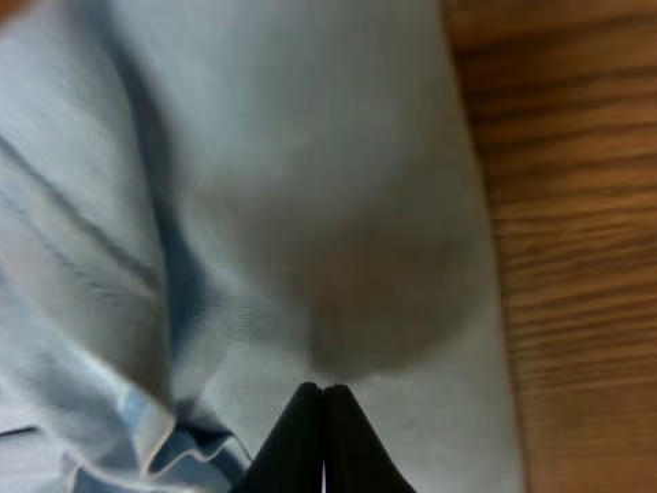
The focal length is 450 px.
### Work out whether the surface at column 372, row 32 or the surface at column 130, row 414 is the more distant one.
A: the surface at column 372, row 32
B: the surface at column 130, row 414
B: the surface at column 130, row 414

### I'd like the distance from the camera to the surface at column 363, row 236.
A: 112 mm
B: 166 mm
A: 112 mm

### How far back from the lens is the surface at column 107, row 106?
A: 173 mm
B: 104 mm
B: 104 mm

